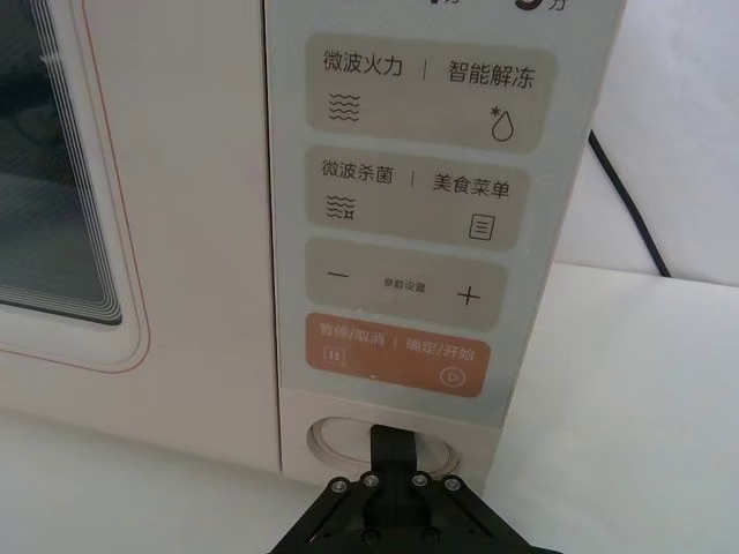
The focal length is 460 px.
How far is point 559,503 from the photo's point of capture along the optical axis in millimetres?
201

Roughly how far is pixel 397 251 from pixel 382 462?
2.92 inches

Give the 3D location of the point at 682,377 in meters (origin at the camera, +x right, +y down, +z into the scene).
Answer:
(0.195, 0.061, 0.279)

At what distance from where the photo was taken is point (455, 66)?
10.3 centimetres

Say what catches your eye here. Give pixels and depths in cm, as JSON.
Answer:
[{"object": "orange key", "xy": [395, 356], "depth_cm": 14.5}, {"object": "button", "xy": [348, 440], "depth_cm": 17.1}]

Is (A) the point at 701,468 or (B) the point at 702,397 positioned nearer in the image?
(A) the point at 701,468

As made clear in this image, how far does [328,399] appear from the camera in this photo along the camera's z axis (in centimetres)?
16.0

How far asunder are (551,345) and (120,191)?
0.267m

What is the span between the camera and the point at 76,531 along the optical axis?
17.7 centimetres

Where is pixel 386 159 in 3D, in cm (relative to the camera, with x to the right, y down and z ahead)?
(0.5, -3.1, 11.6)

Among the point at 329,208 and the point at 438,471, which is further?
the point at 438,471

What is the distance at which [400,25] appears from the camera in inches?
3.98

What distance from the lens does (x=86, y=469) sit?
20.0 centimetres

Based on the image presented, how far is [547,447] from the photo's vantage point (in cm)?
22.8

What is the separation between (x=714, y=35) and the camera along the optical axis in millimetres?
311

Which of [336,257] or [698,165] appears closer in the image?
[336,257]

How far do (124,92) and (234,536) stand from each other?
0.164m

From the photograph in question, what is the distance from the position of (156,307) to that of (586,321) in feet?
0.950
